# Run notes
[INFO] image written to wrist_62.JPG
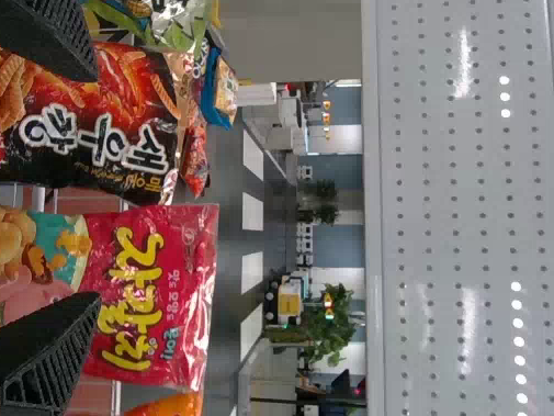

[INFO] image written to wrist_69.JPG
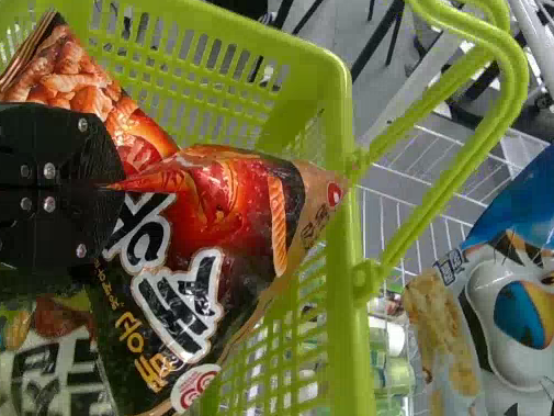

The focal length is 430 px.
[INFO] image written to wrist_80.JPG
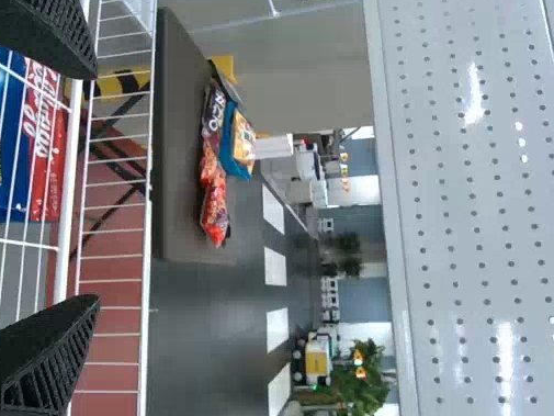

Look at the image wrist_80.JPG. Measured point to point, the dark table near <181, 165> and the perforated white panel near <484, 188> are 41 in apart.
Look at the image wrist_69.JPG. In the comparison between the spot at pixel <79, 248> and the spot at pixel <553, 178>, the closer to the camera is the spot at pixel <79, 248>.
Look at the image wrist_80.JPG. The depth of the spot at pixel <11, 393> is 4 in.
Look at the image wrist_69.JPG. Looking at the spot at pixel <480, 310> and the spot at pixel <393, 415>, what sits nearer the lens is the spot at pixel <480, 310>.
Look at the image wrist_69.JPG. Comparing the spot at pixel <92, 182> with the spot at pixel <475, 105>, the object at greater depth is the spot at pixel <475, 105>.
